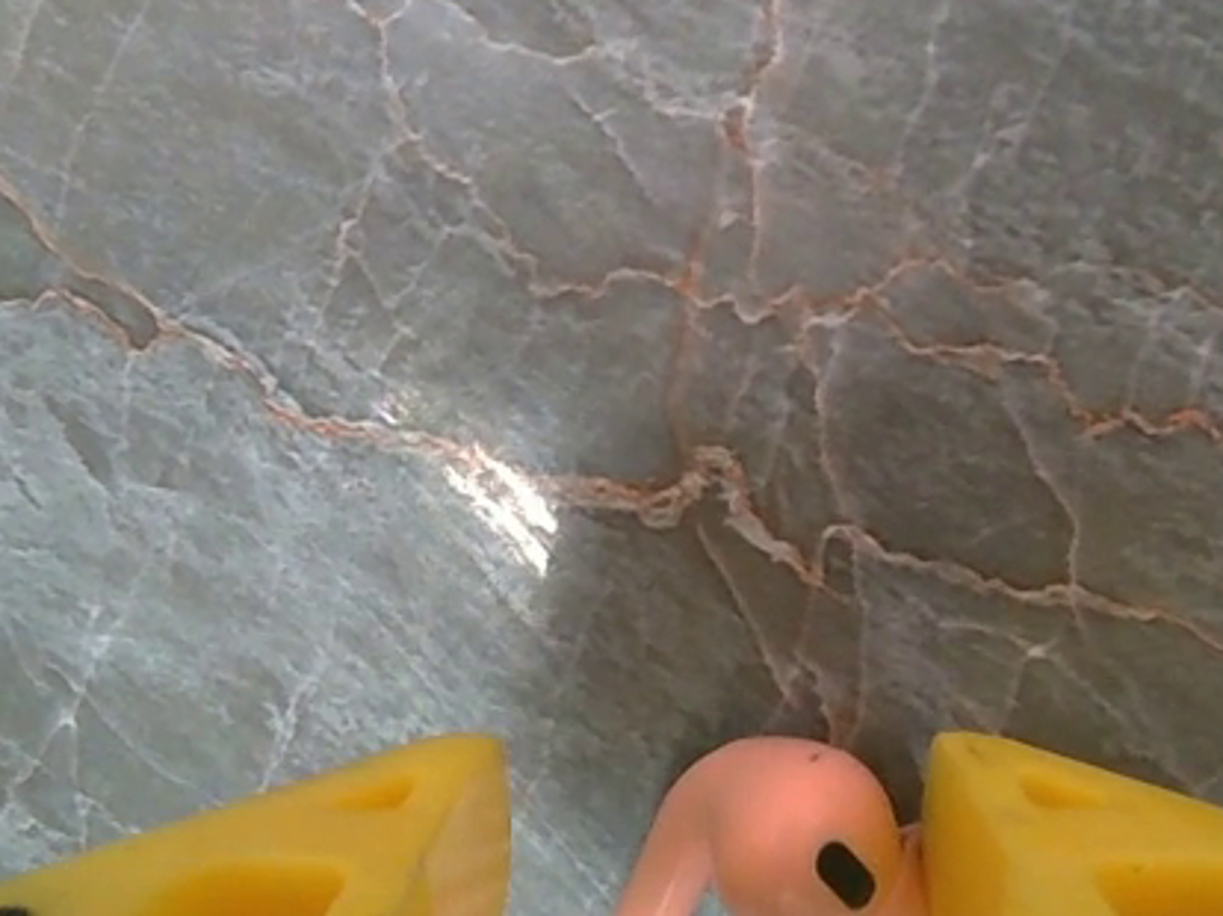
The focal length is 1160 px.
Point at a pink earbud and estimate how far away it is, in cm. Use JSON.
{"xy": [775, 819], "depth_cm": 9.0}
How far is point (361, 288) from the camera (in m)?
0.101
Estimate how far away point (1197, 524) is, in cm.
8.6
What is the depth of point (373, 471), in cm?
10.4
